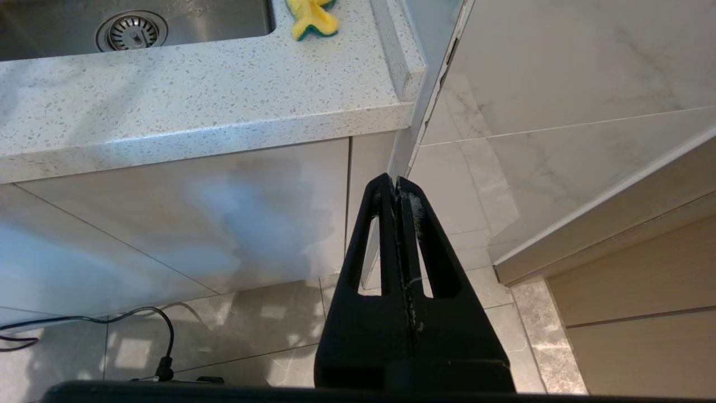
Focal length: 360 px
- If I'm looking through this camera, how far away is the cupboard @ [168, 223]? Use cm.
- It's 49 centimeters away.
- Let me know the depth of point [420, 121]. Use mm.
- That's 293 millimeters.
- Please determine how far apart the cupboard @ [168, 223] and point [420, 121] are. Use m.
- My estimate is 0.37 meters.
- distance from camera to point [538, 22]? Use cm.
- Estimated at 22 centimeters.
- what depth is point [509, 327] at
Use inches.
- About 35 inches.
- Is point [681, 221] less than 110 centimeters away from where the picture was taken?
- yep
